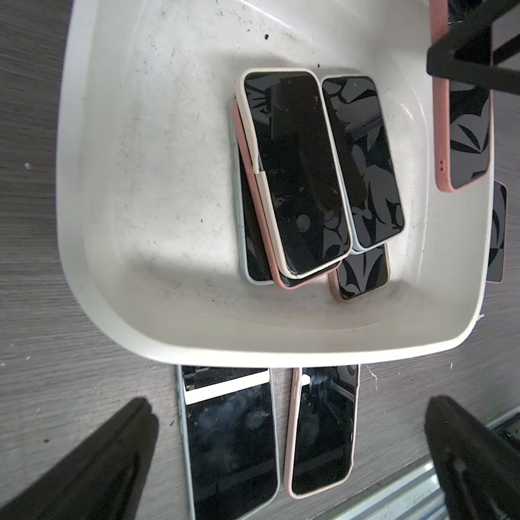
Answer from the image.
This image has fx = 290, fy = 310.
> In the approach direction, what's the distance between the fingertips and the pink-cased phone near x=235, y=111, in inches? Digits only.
7.1
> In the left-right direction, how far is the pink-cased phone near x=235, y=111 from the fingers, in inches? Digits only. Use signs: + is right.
-1.4
